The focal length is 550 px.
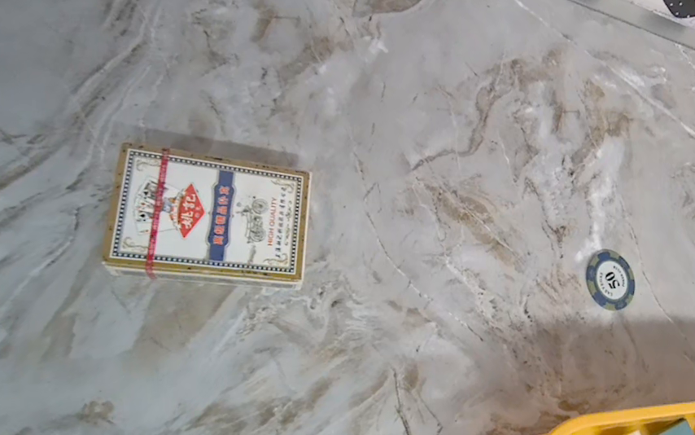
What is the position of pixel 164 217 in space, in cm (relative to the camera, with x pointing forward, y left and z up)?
(30.4, 8.3, -0.2)

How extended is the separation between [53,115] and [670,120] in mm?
409

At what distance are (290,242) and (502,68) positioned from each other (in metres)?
0.195

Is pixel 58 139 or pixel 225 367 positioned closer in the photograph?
pixel 225 367

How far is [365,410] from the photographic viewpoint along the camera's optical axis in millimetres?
305

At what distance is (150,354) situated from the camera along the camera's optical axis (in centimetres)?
30.2

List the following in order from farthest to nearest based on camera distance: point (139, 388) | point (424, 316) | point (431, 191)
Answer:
1. point (431, 191)
2. point (424, 316)
3. point (139, 388)

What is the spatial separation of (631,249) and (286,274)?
0.239 meters

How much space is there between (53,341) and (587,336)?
290 mm

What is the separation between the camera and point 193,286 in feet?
1.029

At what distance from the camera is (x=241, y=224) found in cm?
30.8

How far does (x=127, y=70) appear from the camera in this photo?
34.4 cm

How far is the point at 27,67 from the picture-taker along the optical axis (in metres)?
0.337

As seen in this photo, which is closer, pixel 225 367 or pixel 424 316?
pixel 225 367

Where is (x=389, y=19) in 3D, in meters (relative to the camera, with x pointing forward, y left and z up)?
(0.384, -0.031, 0.124)

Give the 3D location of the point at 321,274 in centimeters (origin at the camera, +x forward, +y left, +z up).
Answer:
(32.5, 1.2, -3.1)

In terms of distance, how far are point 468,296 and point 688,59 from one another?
29.7 centimetres

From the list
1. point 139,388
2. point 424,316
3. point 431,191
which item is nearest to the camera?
point 139,388

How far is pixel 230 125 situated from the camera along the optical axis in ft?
1.126

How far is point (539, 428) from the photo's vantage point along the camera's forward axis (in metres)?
0.314

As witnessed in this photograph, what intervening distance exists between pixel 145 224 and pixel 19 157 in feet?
0.226

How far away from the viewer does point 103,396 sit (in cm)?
29.4

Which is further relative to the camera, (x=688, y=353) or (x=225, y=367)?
(x=688, y=353)
